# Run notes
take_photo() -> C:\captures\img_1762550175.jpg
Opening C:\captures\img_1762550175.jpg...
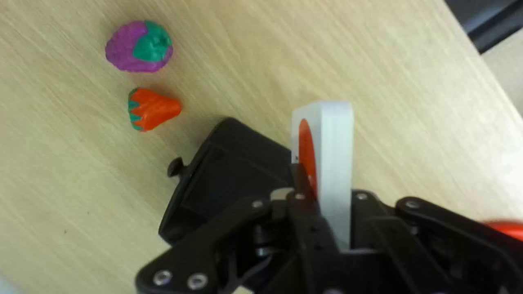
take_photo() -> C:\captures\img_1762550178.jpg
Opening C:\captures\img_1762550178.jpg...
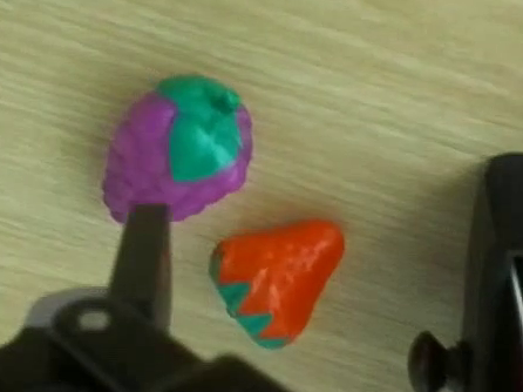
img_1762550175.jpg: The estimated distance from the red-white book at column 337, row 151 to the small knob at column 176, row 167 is 24.7 centimetres.
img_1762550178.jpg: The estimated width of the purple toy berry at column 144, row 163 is 5.1 centimetres.
